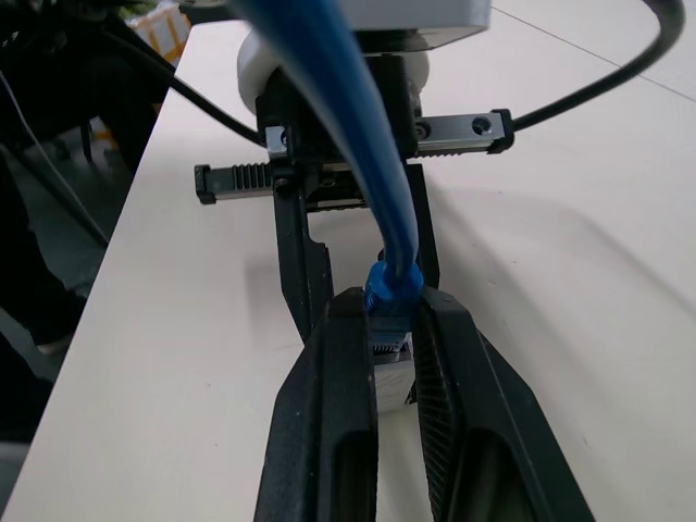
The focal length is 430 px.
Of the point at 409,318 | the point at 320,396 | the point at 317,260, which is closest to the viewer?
the point at 320,396

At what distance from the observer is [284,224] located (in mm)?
131

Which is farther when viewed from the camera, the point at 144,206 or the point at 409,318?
the point at 144,206

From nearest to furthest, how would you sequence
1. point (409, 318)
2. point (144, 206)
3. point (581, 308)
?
point (409, 318) → point (581, 308) → point (144, 206)

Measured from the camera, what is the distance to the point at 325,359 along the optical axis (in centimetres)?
6.9

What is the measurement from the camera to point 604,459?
0.446ft

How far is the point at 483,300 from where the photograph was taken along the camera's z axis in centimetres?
18.8

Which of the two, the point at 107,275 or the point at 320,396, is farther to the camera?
the point at 107,275

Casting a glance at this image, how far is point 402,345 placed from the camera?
0.104 m

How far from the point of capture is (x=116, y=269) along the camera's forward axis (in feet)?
0.709

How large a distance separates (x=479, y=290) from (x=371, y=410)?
0.468ft

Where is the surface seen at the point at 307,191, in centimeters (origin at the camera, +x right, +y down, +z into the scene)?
(-1.1, -2.2, 13.5)

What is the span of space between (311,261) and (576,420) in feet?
0.348

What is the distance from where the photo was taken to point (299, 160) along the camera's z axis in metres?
0.120

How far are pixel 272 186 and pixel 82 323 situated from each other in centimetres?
12.5

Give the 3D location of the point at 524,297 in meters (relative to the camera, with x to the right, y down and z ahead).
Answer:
(0.079, 0.015, 0.186)

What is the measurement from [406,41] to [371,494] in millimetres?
94

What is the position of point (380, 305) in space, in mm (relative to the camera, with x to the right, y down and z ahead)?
(7, 8, 84)

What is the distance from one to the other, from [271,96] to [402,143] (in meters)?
0.044

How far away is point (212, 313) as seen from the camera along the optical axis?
7.47 inches

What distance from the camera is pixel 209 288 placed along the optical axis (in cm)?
20.1

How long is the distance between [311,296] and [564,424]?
0.098 metres

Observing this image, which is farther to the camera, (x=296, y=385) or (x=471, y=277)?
(x=471, y=277)
